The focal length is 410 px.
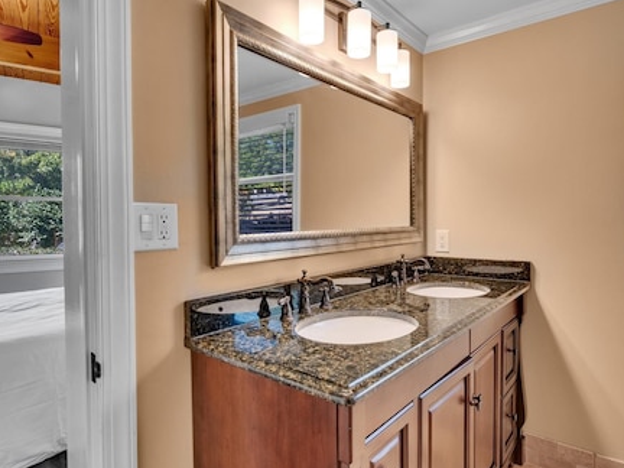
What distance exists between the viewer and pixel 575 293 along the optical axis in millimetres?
1894

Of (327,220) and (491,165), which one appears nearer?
(327,220)

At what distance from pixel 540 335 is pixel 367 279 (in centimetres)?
95

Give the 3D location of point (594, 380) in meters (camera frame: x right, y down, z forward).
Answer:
(1.31, 0.68, 1.86)

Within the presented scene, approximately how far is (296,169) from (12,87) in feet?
11.1

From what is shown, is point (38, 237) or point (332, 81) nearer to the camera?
point (332, 81)

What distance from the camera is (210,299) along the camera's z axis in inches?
47.0

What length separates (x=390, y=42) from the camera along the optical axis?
1.74m

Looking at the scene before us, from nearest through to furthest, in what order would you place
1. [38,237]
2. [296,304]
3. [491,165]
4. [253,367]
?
[253,367] < [296,304] < [491,165] < [38,237]

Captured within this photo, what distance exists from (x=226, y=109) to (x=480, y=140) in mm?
1476

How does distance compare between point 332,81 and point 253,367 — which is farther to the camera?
point 332,81

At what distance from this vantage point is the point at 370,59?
1.88 m

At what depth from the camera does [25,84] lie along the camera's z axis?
3.62m

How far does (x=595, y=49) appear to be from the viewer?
180cm

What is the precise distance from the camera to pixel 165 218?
1096mm

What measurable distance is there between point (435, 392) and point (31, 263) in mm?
3800

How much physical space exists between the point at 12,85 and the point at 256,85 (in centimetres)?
336

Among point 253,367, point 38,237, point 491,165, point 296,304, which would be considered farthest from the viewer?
point 38,237

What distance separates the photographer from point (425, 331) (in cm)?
120

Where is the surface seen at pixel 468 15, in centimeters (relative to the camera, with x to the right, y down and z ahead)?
(79, -110, 201)

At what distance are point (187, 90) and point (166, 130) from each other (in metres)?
0.14

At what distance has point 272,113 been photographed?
4.64 feet

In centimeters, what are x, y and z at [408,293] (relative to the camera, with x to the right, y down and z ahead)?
(43, 26, 179)
